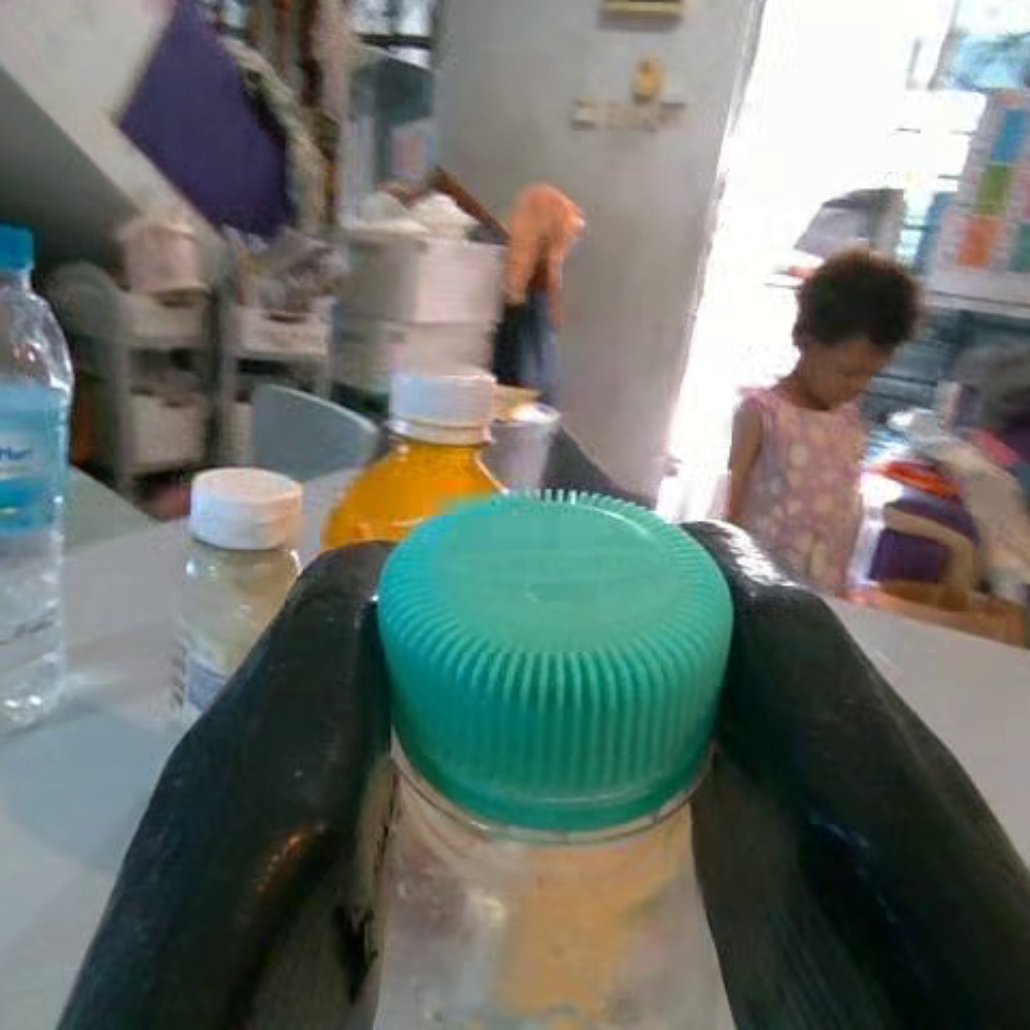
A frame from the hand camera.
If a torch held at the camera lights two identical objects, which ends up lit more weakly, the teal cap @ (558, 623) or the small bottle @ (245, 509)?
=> the small bottle
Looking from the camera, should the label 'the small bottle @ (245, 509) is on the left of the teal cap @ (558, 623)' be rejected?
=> no
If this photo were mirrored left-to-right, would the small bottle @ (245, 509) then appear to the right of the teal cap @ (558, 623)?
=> yes
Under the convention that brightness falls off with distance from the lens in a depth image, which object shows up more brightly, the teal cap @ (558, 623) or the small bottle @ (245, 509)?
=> the teal cap
